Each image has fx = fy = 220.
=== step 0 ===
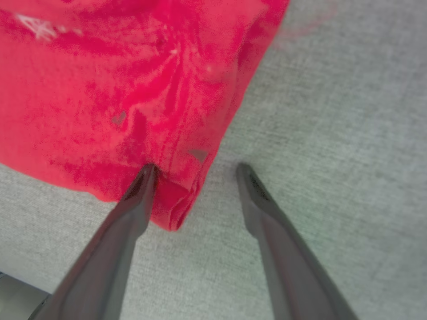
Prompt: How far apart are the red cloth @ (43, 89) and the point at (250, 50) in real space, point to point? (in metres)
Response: 0.083m.

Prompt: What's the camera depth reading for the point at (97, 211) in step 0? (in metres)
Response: 0.105m.

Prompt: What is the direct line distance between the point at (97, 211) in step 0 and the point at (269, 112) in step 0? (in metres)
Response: 0.093m.

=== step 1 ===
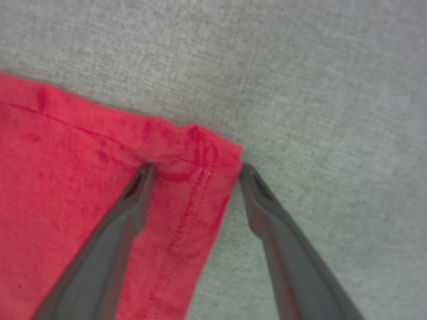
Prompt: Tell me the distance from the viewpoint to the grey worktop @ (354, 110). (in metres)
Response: 0.098m.

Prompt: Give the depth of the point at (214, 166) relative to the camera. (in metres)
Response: 0.092m.

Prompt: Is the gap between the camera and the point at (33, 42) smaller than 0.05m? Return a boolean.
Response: False

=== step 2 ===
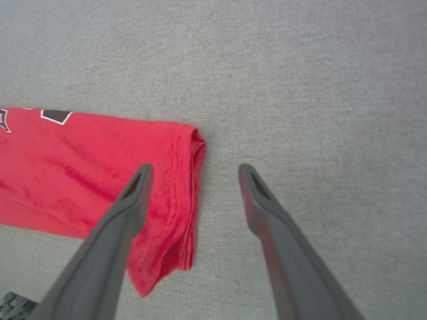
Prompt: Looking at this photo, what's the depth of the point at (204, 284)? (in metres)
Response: 0.168m.

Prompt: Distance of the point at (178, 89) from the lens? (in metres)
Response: 0.193m.

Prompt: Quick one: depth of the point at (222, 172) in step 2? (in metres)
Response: 0.174m.

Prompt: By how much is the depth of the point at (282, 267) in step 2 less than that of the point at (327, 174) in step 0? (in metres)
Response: 0.022m.

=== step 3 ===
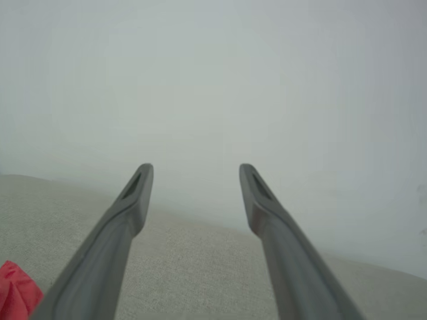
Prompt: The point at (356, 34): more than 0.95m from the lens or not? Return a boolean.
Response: False

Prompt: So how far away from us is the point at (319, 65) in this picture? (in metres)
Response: 0.468m.

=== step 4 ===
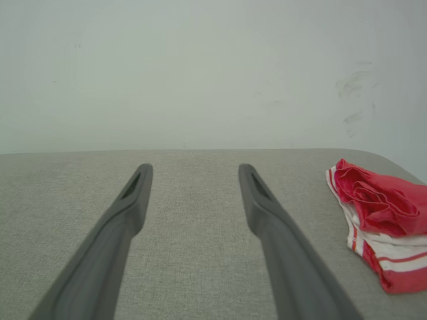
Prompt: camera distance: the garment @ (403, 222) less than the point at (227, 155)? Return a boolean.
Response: True

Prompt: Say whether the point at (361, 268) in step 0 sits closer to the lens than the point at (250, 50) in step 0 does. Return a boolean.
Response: False

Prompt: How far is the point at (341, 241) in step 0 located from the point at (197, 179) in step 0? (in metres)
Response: 0.069m.

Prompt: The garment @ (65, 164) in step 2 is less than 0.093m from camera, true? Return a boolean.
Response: False

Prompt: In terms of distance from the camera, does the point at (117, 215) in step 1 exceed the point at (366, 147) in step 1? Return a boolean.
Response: False

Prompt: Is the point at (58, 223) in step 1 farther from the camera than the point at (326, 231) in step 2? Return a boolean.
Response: False

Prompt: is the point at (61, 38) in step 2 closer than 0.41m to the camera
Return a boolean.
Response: True

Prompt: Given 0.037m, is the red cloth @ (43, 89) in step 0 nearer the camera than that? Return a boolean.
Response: False

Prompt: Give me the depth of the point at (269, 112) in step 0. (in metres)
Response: 0.083m.

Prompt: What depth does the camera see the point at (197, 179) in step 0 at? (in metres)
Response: 0.093m.

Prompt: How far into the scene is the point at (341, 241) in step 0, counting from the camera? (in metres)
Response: 0.100m.

